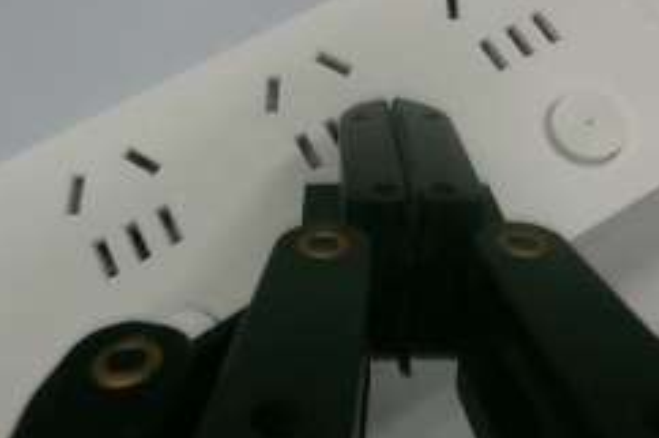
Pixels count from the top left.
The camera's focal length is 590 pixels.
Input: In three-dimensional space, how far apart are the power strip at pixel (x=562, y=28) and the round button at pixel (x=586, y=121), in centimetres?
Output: 2.2 centimetres
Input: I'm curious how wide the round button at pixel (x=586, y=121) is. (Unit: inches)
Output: 0.6 inches
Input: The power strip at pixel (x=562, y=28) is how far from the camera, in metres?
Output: 0.123 metres
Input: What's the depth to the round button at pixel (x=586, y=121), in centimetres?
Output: 11.4 centimetres
